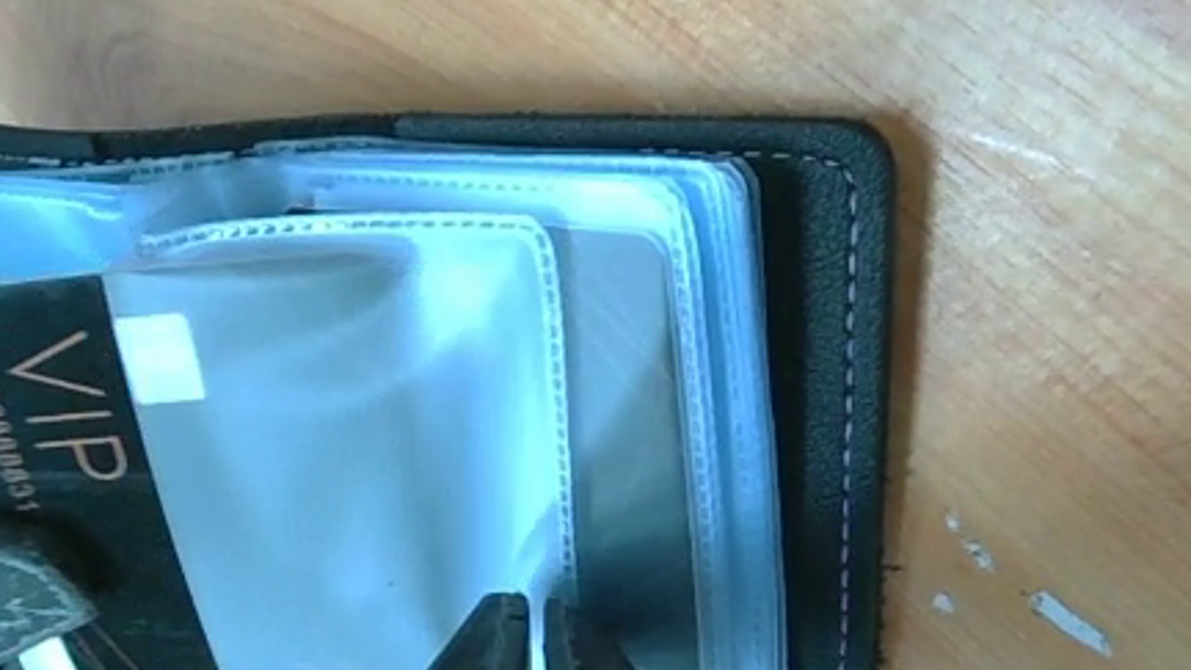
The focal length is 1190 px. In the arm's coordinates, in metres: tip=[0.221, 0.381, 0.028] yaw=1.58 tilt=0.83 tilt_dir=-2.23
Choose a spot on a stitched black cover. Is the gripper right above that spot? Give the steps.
Stitched black cover: pixel (814, 155)
Where the gripper would land: (593, 573)
Offset right in the image ≈ 0.033 m
Offset up in the image ≈ 0.059 m
Image right, in the arm's axes = (cos(yaw), sin(yaw)) = (cos(1.58), sin(1.58)) = (-0.009, 1.000)
Image up, in the arm's axes = (-sin(yaw), cos(yaw)) = (-1.000, -0.009)
Move = offset right · image right + offset up · image up = 0.033 · (-0.009, 1.000) + 0.059 · (-1.000, -0.009) = (-0.059, 0.032) m
Goal = tip + move = (0.221, 0.381) + (-0.059, 0.032) = (0.162, 0.413) m
Distance to move = √((-0.059)² + 0.032²) = 0.067 m
Lined up (within 0.02 m)? 0.067 ≥ 0.02, so no
